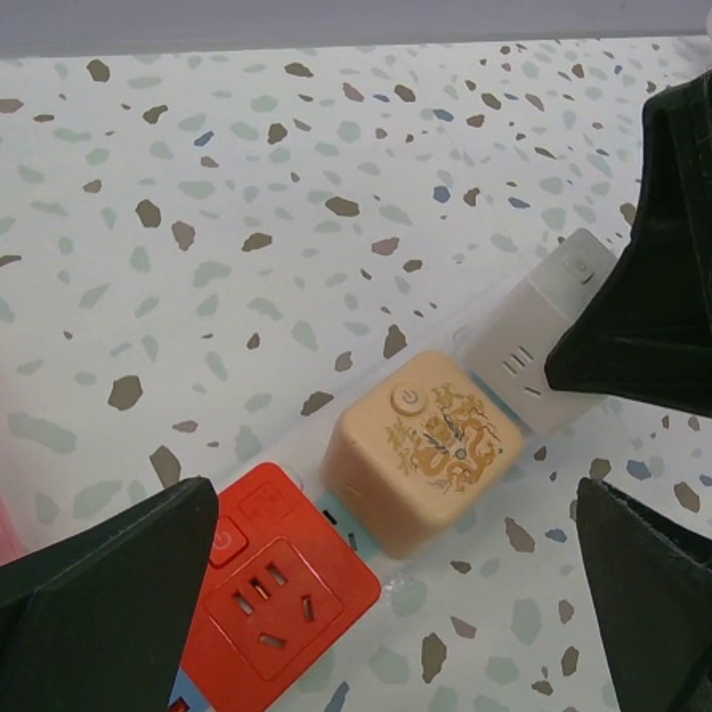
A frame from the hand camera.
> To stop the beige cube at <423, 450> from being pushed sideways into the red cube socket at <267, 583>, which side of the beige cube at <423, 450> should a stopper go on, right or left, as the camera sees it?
Left.
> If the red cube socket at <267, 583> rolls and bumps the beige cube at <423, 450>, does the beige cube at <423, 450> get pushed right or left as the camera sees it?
Right.
